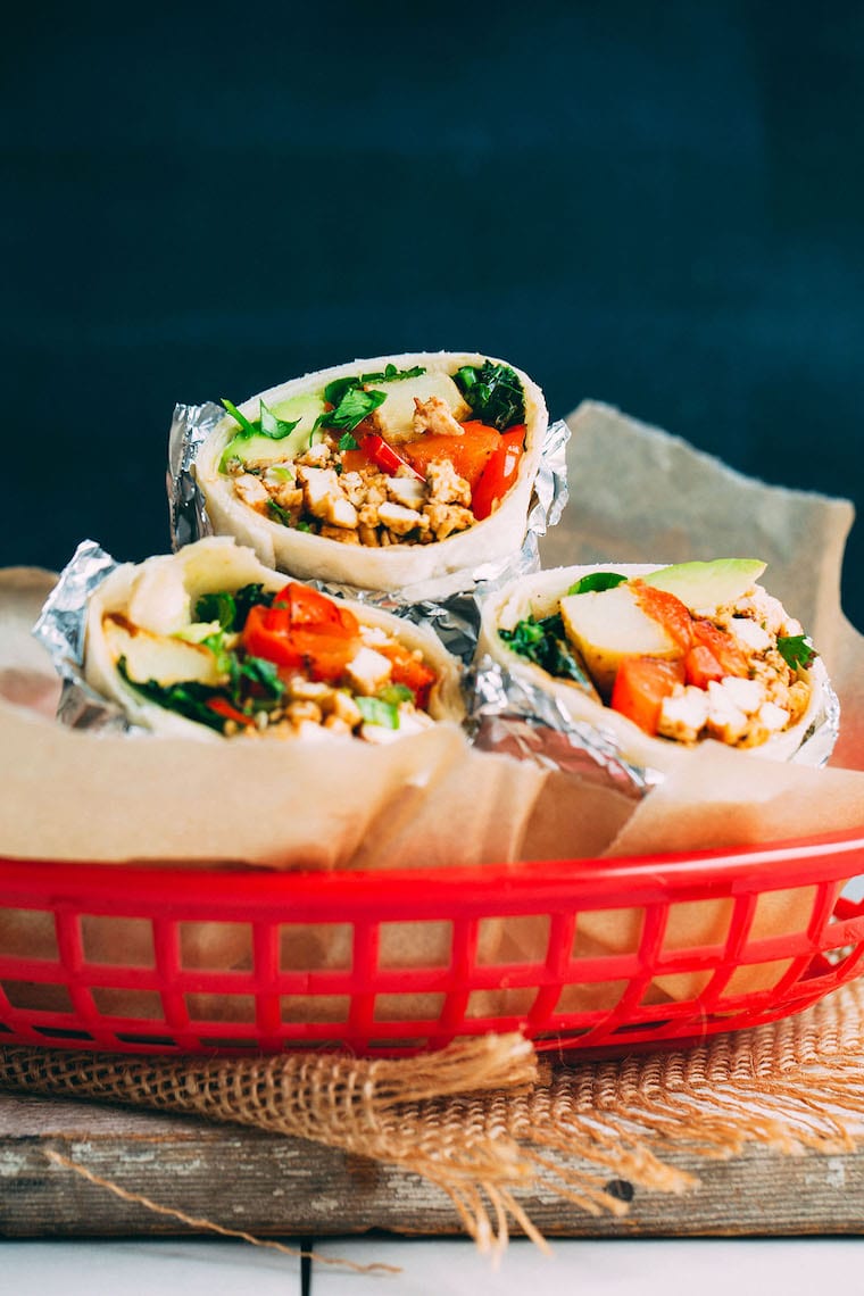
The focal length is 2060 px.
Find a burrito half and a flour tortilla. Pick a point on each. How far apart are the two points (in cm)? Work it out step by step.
Burrito half: pixel (258, 654), depth ≈ 40.3 cm
Flour tortilla: pixel (173, 607), depth ≈ 41.4 cm
Offset across the image ≈ 2.0 cm
Depth offset = 41.4 − 40.3 = 1.1 cm
Straight-line distance = √(offset across the image² + depth offset²) = √(2.0² + 1.1²) = 2.3 cm
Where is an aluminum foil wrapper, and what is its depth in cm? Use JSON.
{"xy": [588, 744], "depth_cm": 40.0}
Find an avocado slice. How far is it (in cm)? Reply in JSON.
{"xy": [707, 581], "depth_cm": 44.7}
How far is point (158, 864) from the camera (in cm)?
37.4
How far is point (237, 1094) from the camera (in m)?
0.38
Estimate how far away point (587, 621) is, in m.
0.43
